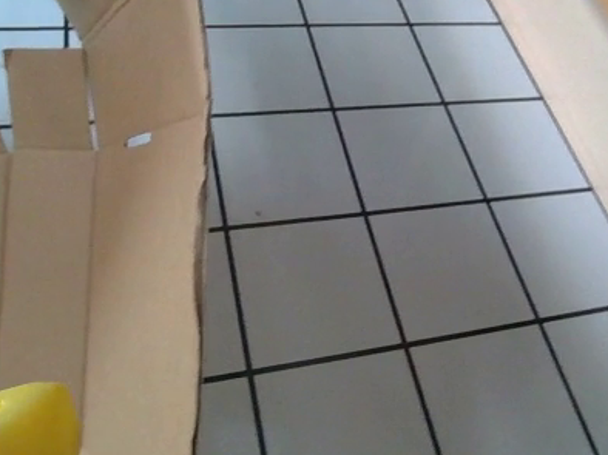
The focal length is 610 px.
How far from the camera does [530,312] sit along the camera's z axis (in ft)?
1.373

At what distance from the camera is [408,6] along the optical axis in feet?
1.878

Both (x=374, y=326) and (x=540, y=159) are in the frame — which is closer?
(x=374, y=326)

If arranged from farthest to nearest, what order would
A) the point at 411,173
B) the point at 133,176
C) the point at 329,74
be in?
1. the point at 329,74
2. the point at 411,173
3. the point at 133,176

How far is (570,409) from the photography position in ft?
1.269

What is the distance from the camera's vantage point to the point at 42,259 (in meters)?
0.317

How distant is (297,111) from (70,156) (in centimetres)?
21.0

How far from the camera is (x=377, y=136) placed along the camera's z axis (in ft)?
1.575

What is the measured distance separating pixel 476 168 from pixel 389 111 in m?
0.084

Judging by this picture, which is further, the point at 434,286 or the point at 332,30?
the point at 332,30

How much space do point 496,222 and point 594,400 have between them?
139mm

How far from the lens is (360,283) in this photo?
411 mm

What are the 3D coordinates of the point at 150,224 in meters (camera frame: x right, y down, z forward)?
(-0.055, -0.001, 0.223)

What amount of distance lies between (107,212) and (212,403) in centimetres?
13.3

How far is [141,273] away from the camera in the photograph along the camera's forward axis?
23.4cm

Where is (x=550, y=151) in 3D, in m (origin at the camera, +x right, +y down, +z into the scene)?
(0.208, -0.064, 0.501)

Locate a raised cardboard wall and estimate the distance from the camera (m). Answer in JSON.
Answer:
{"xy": [142, 273], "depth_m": 0.231}

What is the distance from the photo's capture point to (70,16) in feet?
0.921
